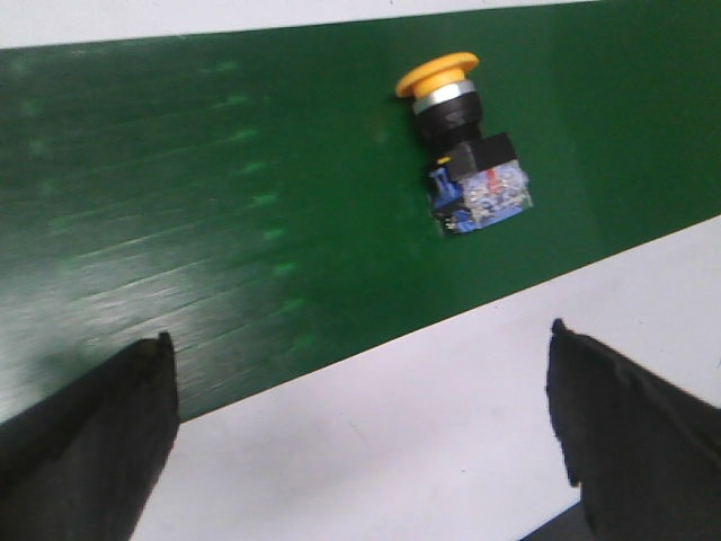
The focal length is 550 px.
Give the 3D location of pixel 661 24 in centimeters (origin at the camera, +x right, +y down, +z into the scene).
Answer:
(17.9, -13.2, 33.2)

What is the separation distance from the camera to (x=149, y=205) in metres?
0.21

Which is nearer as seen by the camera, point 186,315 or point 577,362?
point 577,362

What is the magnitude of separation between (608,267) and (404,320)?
0.645 ft

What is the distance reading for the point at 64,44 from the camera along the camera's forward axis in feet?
0.70

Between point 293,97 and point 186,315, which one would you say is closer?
point 186,315

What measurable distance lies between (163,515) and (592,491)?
0.726ft

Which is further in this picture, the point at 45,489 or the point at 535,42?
the point at 535,42

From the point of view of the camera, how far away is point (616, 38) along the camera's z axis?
31.5cm

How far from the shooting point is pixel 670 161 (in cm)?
31.3

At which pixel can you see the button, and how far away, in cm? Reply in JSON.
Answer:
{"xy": [466, 157], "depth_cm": 23.5}

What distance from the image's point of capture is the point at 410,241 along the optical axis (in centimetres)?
25.2

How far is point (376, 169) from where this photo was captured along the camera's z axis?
0.25 meters

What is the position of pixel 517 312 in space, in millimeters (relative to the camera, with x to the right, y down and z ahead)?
(96, 41, 340)

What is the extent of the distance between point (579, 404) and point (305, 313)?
146 mm

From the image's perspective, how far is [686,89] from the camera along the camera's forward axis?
32.9cm

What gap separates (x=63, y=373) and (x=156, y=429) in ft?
0.40

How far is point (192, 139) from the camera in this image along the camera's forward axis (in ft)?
0.74
